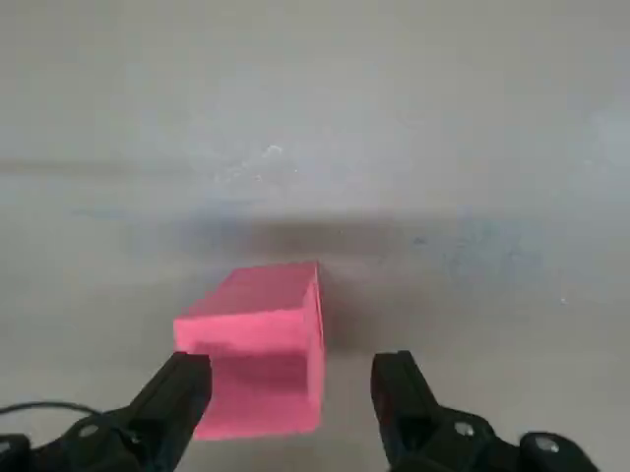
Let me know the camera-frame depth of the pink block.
Roughly 7 inches.
